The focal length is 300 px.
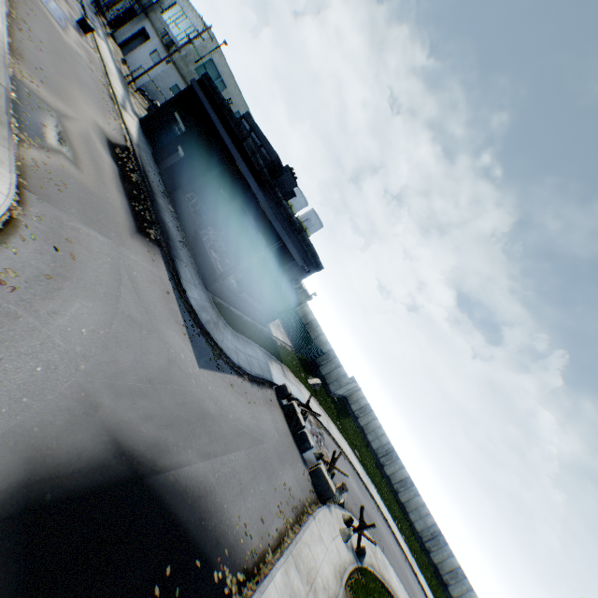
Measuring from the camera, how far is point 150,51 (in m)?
33.8

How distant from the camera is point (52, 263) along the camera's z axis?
849 centimetres

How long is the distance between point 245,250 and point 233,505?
22560mm

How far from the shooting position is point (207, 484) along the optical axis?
9.38m

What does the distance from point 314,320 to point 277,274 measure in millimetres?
19989

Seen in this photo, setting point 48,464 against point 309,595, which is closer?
point 48,464

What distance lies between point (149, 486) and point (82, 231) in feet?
28.4

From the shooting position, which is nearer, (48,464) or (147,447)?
(48,464)

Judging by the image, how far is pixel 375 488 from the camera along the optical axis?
33969 mm

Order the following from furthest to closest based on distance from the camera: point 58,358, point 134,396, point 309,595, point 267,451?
point 267,451
point 309,595
point 134,396
point 58,358

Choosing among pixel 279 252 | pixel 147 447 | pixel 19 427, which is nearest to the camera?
pixel 19 427

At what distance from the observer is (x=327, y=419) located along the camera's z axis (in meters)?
29.9

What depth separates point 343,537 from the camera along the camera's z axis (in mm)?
16500

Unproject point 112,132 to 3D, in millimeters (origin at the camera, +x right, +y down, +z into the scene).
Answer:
(-11767, -10529, 18875)

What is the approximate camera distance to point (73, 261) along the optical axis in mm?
9320

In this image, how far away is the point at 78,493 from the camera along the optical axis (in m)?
5.88

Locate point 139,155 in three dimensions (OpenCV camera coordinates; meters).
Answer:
(-11.01, -9.91, 20.66)

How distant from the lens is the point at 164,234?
17.0m

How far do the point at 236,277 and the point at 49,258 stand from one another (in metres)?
13.2

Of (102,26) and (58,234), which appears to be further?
(102,26)

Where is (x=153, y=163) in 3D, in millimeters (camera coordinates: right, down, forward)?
(-11101, -10387, 22844)

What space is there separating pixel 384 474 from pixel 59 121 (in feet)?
167

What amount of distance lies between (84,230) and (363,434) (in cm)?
4609
